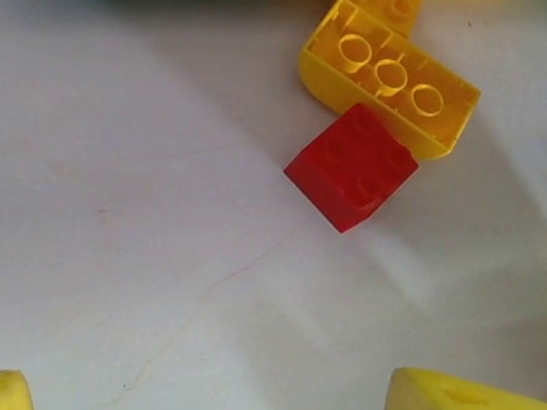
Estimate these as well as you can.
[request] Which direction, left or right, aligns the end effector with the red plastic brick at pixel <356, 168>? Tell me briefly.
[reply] Measured against the claw, the red plastic brick at pixel <356, 168> lies right.
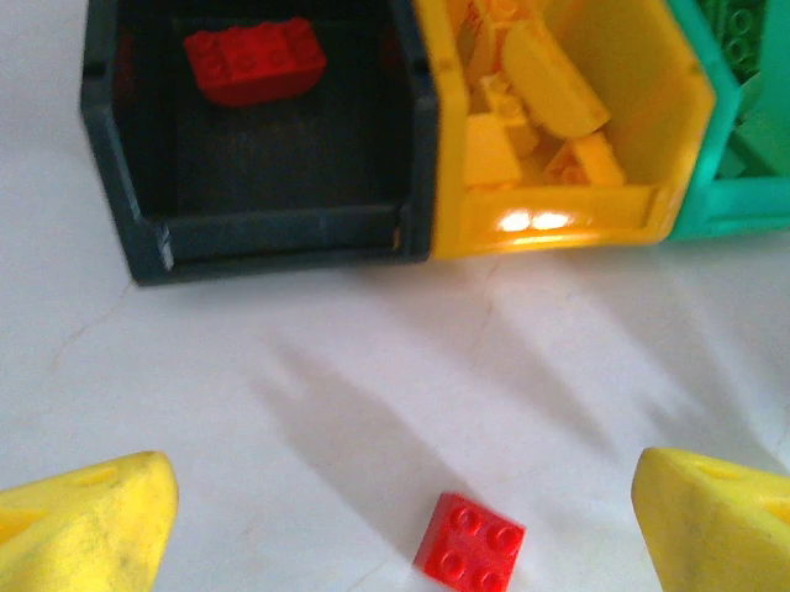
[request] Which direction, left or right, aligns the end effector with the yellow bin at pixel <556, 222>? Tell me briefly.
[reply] Measured against the claw, the yellow bin at pixel <556, 222> lies right.
